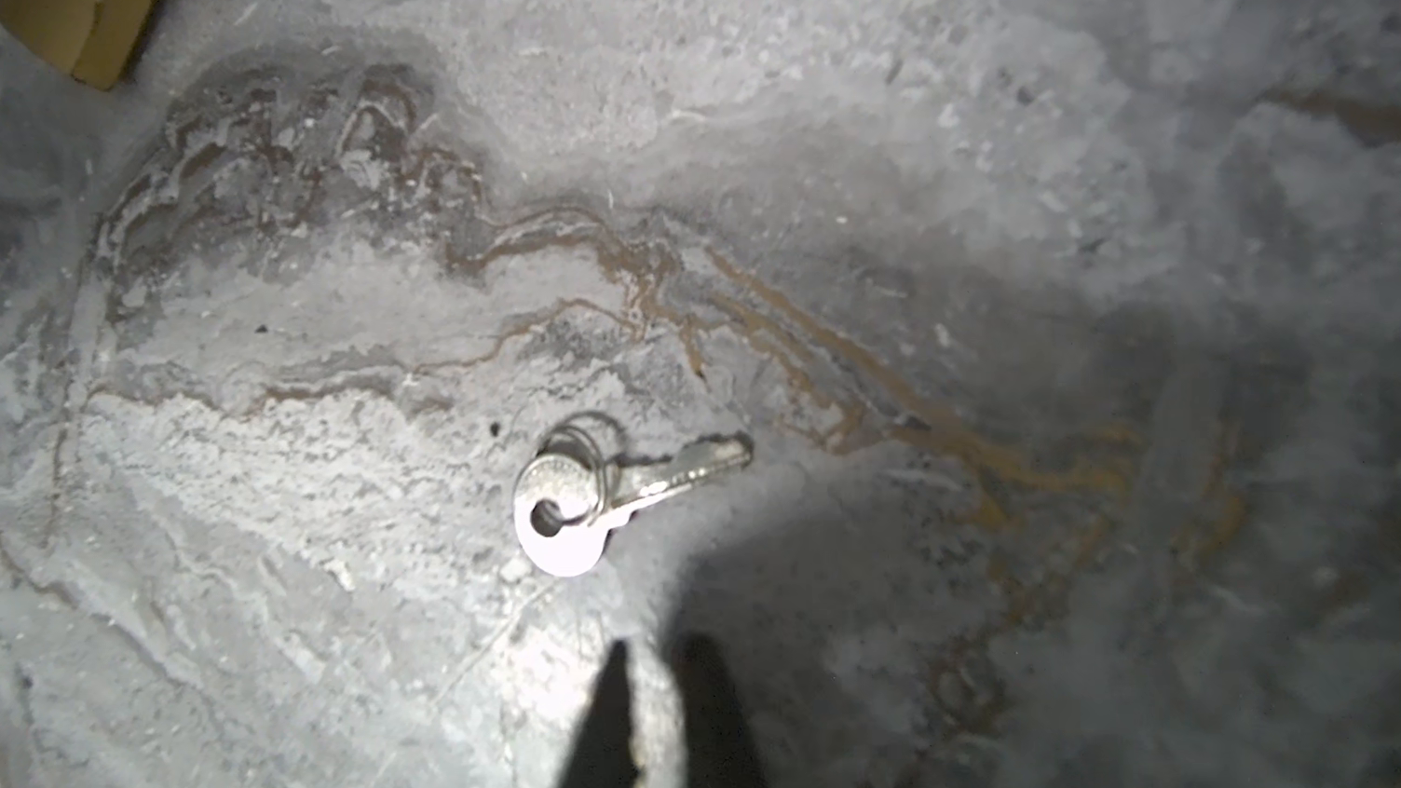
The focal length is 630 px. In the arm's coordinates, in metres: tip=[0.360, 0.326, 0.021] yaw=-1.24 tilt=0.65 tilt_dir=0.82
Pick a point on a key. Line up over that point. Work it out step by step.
Key: pixel (578, 495)
Where the gripper would land: (674, 648)
Gap right in the picture ~ -0.018 m
Gap up in the picture ~ 0.022 m
Picture right, in the arm's axes = (cos(yaw), sin(yaw)) = (cos(-1.24), sin(-1.24)) = (0.325, -0.946)
Picture up, in the arm's axes = (-sin(yaw), cos(yaw)) = (0.946, 0.325)
Move = gap right * picture right + gap up * picture up = -0.018 * (0.325, -0.946) + 0.022 * (0.946, 0.325) = (0.015, 0.024) m
Goal = tip + move = (0.360, 0.326) + (0.015, 0.024) = (0.375, 0.350) m
Length of the move = sqrt(0.015**2 + 0.024**2) = 0.028 m
Lined up to begin with (within 0.02 m)? 0.028 >= 0.02, so no
